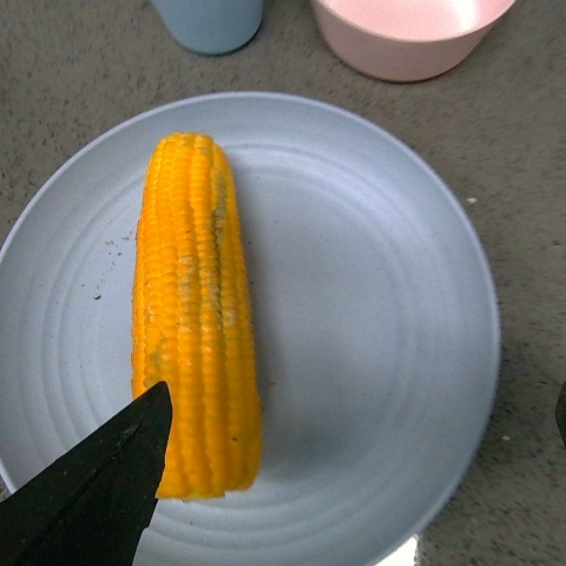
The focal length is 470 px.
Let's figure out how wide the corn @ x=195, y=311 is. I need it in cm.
4.7 centimeters or so.
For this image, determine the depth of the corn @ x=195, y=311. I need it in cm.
I'd say 17.6 centimeters.
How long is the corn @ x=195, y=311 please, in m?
It comes to about 0.150 meters.
